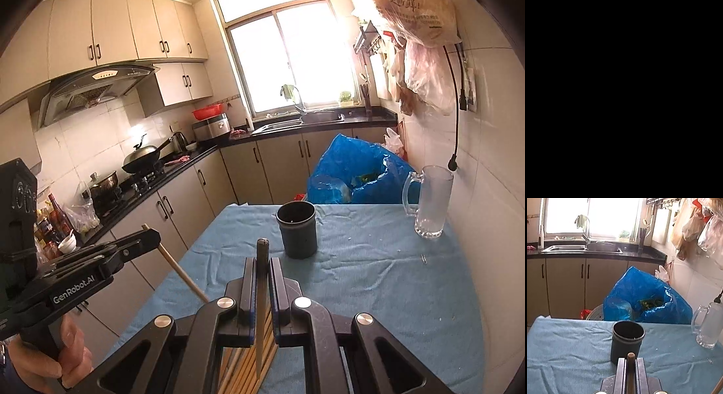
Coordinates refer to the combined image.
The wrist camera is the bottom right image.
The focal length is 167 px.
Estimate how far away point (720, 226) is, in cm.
58.9
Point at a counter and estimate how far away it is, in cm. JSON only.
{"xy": [568, 355], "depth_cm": 43.1}
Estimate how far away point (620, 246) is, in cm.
176.7
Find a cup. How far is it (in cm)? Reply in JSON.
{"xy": [628, 341], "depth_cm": 38.3}
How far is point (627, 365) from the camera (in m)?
0.11
